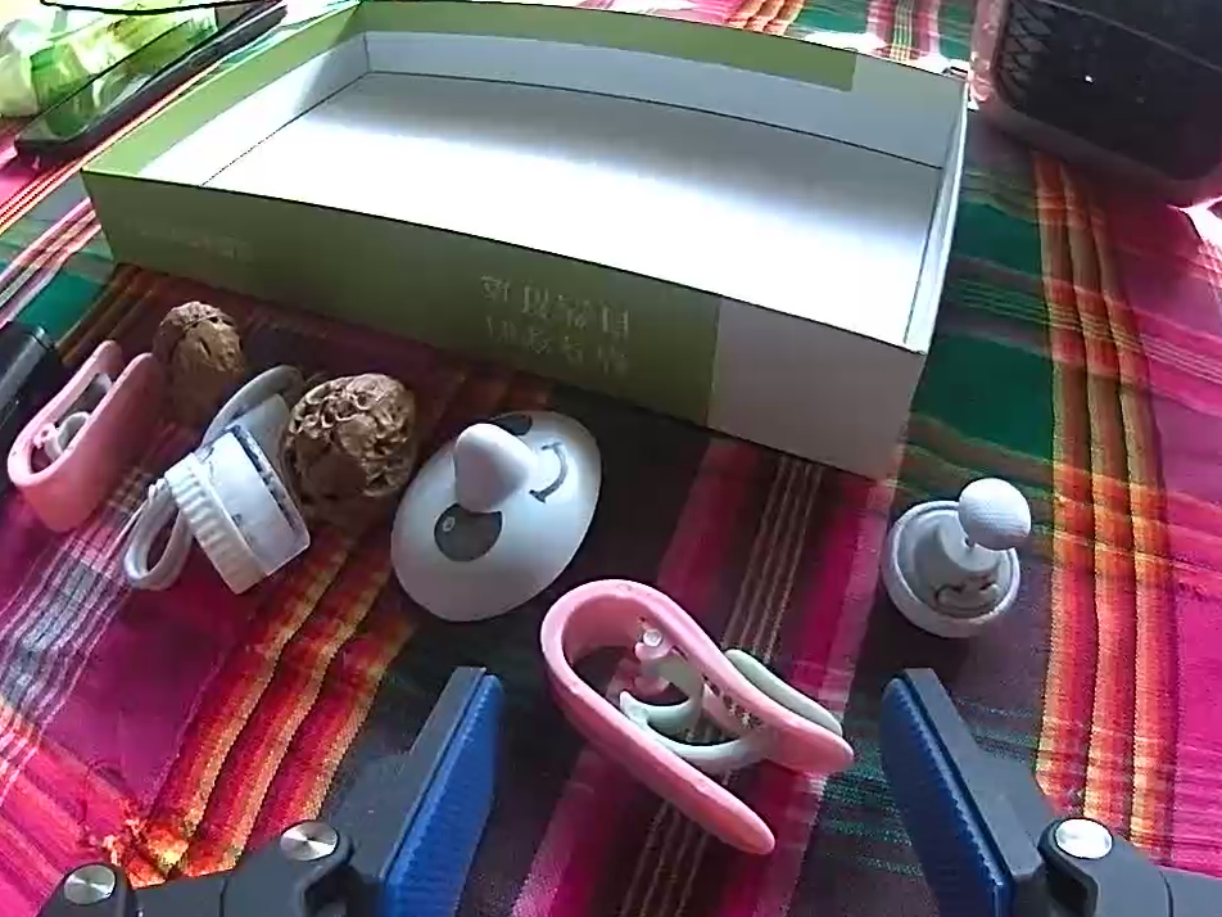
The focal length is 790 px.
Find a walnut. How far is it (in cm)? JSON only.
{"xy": [349, 447], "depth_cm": 12.7}
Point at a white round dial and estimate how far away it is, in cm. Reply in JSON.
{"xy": [238, 511], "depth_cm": 12.0}
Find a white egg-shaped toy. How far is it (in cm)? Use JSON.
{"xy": [501, 518], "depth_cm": 12.5}
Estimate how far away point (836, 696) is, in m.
0.129
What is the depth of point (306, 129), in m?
0.248
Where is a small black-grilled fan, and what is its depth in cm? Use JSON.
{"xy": [1143, 10], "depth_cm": 20.0}
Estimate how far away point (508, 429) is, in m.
0.136
